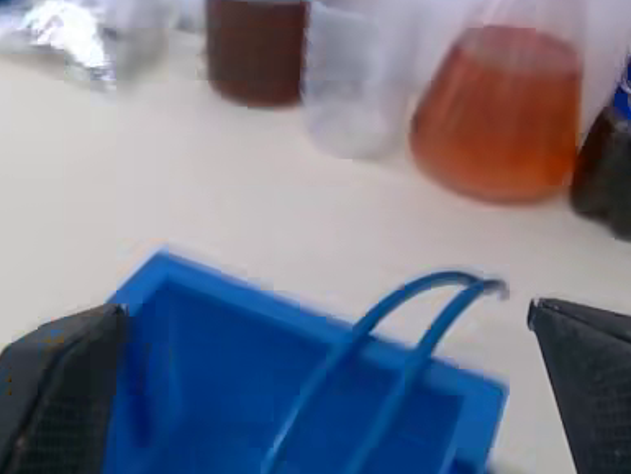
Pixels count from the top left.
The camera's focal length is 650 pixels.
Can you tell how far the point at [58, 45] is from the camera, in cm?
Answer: roughly 48.5 centimeters
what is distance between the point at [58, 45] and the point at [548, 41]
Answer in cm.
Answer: roughly 34.6 centimeters
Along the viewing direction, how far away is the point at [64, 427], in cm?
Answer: roughly 7.1 centimeters
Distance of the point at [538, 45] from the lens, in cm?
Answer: roughly 36.8 centimeters
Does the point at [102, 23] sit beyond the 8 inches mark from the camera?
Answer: yes
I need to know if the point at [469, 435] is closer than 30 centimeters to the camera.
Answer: yes
